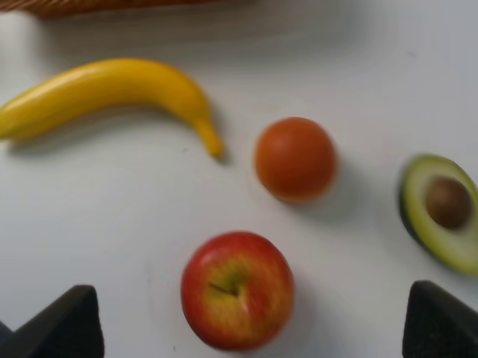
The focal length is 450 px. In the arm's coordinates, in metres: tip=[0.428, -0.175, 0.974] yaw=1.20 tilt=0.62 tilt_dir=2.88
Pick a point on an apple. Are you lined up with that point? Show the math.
Apple: pixel (237, 280)
Going straight down, the gripper lands at: (256, 284)
Gap right in the image ≈ -0.012 m
Gap up in the image ≈ 0.003 m
Image right, in the arm's axes = (cos(yaw), sin(yaw)) = (cos(1.20), sin(1.20)) = (0.362, 0.932)
Image up, in the arm's axes = (-sin(yaw), cos(yaw)) = (-0.932, 0.362)
Move = gap right × image right + gap up × image up = -0.012 × (0.362, 0.932) + 0.003 × (-0.932, 0.362) = (-0.007, -0.010) m
Goal = tip + move = (0.428, -0.175) + (-0.007, -0.010) = (0.421, -0.185) m
Length of the move = √((-0.007)² + (-0.010)²) = 0.012 m
Lined up (within 0.02 m)? 0.012 < 0.02, so yes
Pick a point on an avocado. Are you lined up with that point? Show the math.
Avocado: pixel (437, 193)
Going straight down, the gripper lands at: (256, 284)
Gap right in the image ≈ 0.135 m
Gap up in the image ≈ 0.065 m
Image right, in the arm's axes = (cos(yaw), sin(yaw)) = (cos(1.20), sin(1.20)) = (0.362, 0.932)
Image up, in the arm's axes = (-sin(yaw), cos(yaw)) = (-0.932, 0.362)
Move = gap right × image right + gap up × image up = 0.135 × (0.362, 0.932) + 0.065 × (-0.932, 0.362) = (-0.012, 0.149) m
Goal = tip + move = (0.428, -0.175) + (-0.012, 0.149) = (0.416, -0.026) m
Length of the move = √((-0.012)² + 0.149²) = 0.149 m
Lined up (within 0.02 m)? 0.149 ≥ 0.02, so no
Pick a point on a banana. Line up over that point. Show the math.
Banana: pixel (87, 89)
Going straight down, the gripper lands at: (256, 284)
Gap right in the image ≈ -0.139 m
Gap up in the image ≈ 0.159 m
Image right, in the arm's axes = (cos(yaw), sin(yaw)) = (cos(1.20), sin(1.20)) = (0.362, 0.932)
Image up, in the arm's axes = (-sin(yaw), cos(yaw)) = (-0.932, 0.362)
Move = gap right × image right + gap up × image up = -0.139 × (0.362, 0.932) + 0.159 × (-0.932, 0.362) = (-0.199, -0.072) m
Goal = tip + move = (0.428, -0.175) + (-0.199, -0.072) = (0.229, -0.247) m
Length of the move = √((-0.199)² + (-0.072)²) = 0.212 m
Lined up before the move (within 0.02 m)? 0.212 ≥ 0.02, so no
